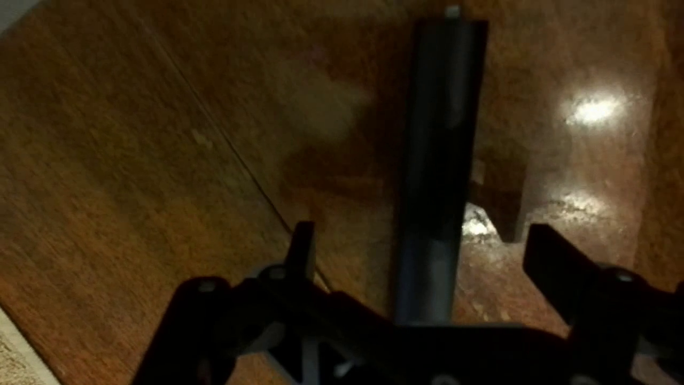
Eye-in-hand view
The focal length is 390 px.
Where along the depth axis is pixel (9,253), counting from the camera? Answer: 18.3 centimetres.
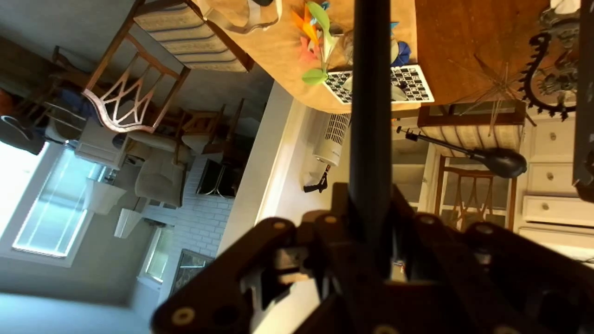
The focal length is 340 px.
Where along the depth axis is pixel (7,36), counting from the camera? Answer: 293.0 centimetres.
